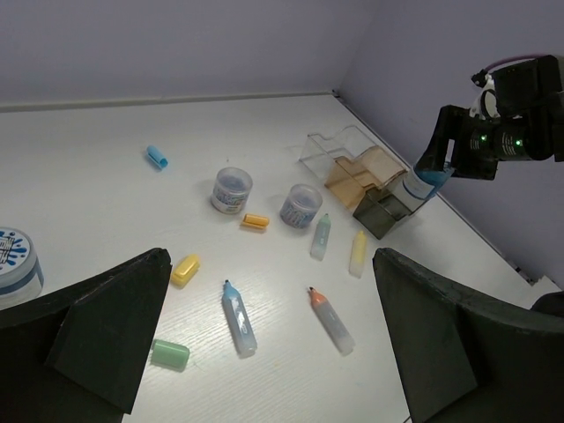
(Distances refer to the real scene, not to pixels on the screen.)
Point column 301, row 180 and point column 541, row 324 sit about 63.3 cm from each other.
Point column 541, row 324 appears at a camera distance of 6.4 cm.
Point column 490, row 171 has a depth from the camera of 52.6 cm.
